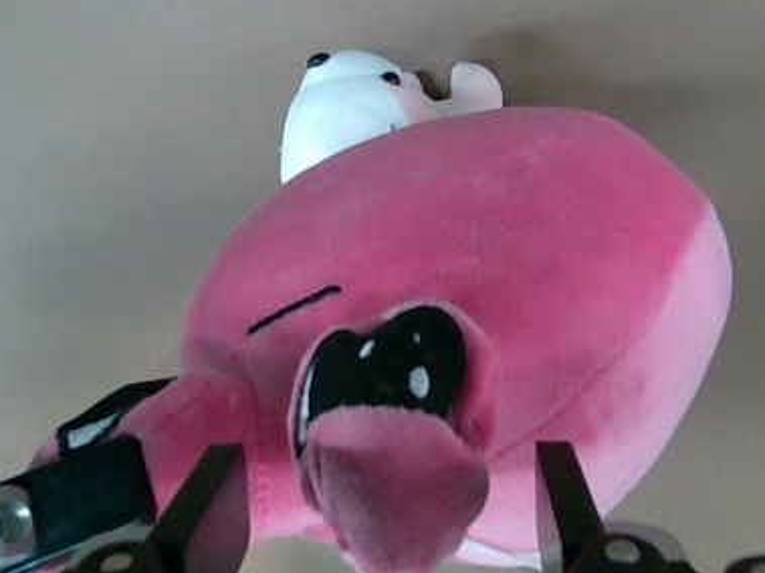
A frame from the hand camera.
Question: Need to align with the pale pink plush at (x=572, y=253): what's my horizontal and vertical correction?
Answer: About 4.5 cm to the right and 3.9 cm up.

